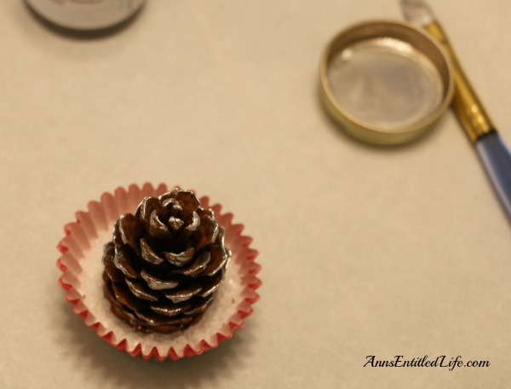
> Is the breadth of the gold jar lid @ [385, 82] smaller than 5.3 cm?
yes
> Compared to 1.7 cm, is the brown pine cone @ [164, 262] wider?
yes
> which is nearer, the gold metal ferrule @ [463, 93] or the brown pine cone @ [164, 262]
the brown pine cone
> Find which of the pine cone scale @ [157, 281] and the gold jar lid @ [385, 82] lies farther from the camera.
the gold jar lid
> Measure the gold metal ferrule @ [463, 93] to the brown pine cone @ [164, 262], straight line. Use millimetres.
roughly 116 mm
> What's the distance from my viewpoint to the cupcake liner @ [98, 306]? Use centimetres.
roughly 25.8 cm
